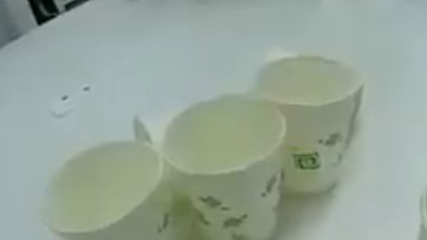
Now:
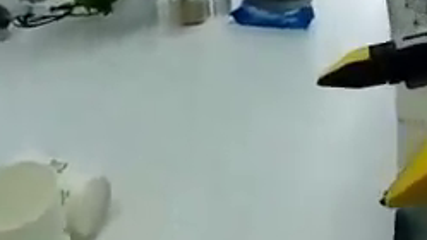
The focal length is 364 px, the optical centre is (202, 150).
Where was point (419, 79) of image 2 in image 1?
out of view
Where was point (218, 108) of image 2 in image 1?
[420, 47]
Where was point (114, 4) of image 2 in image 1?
out of view
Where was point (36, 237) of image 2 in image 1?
[337, 119]
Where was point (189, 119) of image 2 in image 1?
[397, 53]
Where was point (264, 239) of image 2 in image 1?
out of view
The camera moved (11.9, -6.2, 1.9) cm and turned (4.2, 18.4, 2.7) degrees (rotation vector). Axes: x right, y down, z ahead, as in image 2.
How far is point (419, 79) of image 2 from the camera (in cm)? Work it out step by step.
Match in image 1: out of view, so can't triangulate
Depth by eye ≈ 24.3 cm
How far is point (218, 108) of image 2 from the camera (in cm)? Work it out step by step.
Match in image 1: (420, 47)
Lens distortion: too large to triangulate
Depth by eye ≈ 46.9 cm
